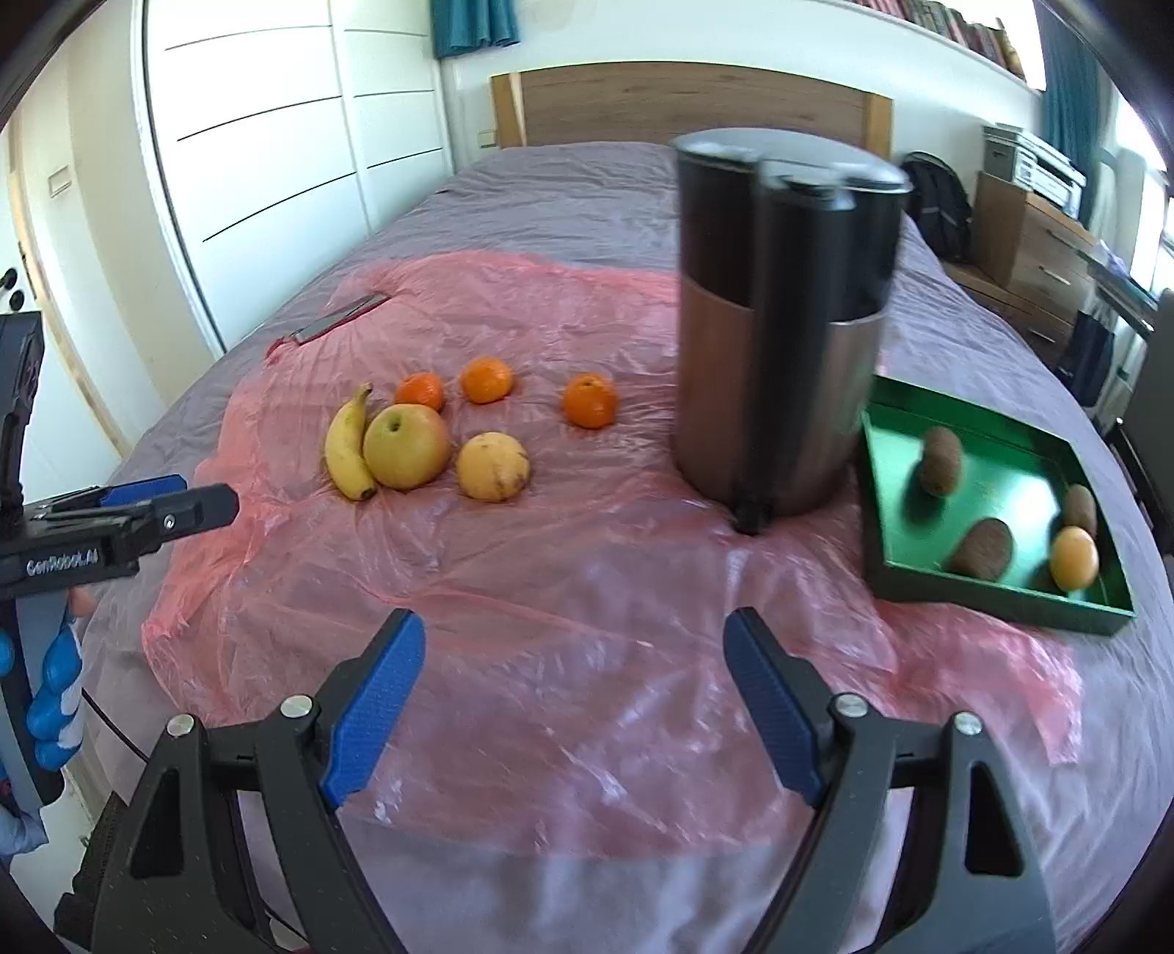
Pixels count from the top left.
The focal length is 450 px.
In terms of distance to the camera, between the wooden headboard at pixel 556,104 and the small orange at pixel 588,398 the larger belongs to the wooden headboard.
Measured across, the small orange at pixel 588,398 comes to 43 mm.
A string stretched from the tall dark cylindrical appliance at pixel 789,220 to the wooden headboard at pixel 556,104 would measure 1828 mm.
